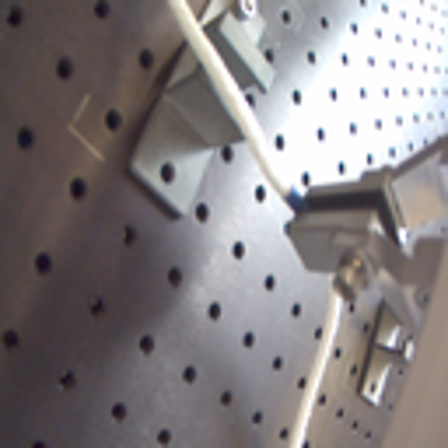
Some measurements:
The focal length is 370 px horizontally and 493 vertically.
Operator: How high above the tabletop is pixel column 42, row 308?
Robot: 0.0 centimetres
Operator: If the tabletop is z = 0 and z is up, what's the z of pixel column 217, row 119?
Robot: 2.0 centimetres
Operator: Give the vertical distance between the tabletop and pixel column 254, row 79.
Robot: 2.4 centimetres
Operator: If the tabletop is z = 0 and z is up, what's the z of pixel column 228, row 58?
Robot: 2.1 centimetres
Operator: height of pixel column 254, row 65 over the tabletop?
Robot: 2.7 centimetres
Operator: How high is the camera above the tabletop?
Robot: 13.4 centimetres
